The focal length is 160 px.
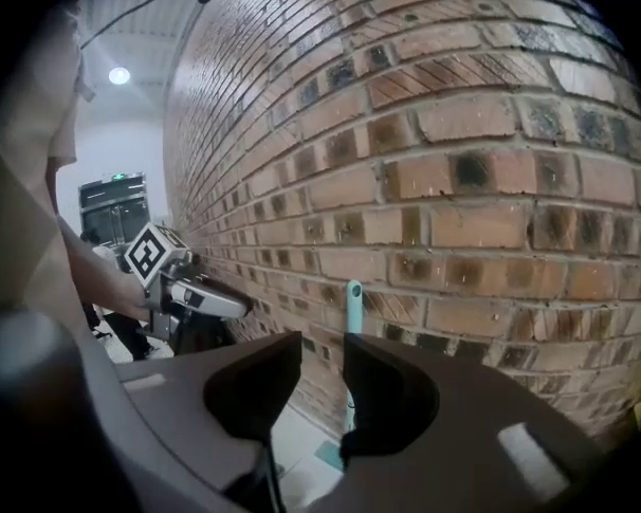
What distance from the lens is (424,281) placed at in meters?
0.19

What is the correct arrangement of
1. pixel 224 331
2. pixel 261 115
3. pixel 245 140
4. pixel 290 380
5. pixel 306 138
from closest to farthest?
pixel 290 380, pixel 306 138, pixel 261 115, pixel 245 140, pixel 224 331

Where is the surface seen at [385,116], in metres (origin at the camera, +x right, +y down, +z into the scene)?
(0.081, -0.175, 0.154)

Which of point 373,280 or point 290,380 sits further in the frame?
point 373,280

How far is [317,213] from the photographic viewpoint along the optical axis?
265 millimetres

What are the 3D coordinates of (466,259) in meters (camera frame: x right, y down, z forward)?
(0.170, 0.004, 0.147)

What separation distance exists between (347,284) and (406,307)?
10.1cm

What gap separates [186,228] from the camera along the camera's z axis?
1.27 meters

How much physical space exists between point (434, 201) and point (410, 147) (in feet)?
0.23

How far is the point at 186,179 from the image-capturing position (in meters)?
0.88

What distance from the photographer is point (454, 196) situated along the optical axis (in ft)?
0.46

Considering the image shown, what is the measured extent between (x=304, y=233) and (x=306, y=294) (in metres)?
0.14

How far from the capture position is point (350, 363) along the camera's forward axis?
0.09m

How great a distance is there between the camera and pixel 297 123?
0.23 m

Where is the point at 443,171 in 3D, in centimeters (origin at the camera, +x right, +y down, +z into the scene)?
(13.6, -9.4, 13.8)

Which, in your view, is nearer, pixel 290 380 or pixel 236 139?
pixel 290 380

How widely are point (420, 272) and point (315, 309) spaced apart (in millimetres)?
231

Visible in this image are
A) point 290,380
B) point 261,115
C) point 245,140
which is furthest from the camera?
point 245,140

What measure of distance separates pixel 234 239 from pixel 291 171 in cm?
36.7

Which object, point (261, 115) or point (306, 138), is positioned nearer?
point (306, 138)

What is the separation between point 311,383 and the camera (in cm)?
50.2

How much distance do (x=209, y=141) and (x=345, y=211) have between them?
2.203ft

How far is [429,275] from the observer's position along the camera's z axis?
7.06 inches
